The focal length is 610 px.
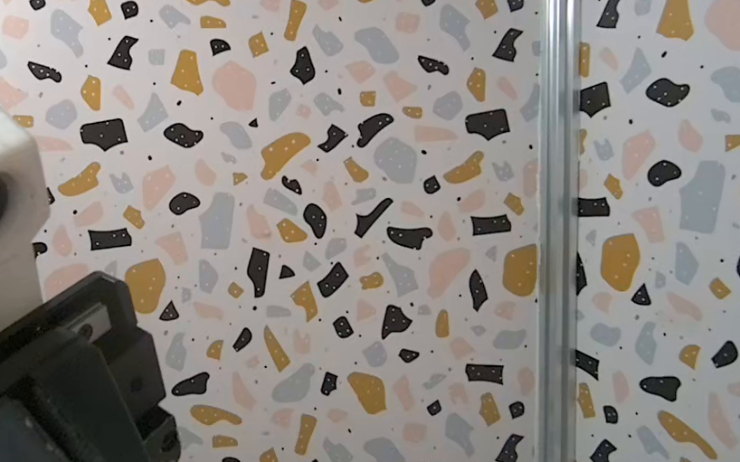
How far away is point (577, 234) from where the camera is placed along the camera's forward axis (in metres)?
0.908

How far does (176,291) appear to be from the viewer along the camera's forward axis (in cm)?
74.7

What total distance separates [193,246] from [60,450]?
2.066 feet

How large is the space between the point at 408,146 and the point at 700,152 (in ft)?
0.963

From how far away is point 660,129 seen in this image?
2.618 feet

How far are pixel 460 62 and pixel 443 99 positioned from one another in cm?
5.0

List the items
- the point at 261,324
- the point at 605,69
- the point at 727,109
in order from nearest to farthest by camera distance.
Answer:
the point at 727,109, the point at 261,324, the point at 605,69

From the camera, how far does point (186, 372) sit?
756mm

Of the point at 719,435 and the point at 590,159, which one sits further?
the point at 590,159

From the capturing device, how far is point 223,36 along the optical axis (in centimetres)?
75.8

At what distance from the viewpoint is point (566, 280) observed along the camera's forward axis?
0.913 metres

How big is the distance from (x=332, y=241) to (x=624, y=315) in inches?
13.50

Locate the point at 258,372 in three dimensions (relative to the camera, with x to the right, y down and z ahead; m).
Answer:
(-0.148, 0.172, 0.792)

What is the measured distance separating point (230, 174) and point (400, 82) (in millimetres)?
253

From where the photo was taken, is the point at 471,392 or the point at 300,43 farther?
the point at 471,392

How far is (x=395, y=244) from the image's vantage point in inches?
33.61

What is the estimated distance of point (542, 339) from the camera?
922 mm

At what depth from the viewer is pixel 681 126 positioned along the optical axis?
2.548 feet

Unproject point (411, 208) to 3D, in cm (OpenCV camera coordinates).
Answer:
(4.3, -2.9, 85.9)

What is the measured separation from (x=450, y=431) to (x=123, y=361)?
0.753 metres

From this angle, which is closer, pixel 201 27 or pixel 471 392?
pixel 201 27

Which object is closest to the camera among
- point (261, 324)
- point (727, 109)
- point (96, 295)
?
point (96, 295)

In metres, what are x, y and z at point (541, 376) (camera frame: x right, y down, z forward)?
(0.206, 0.179, 0.925)
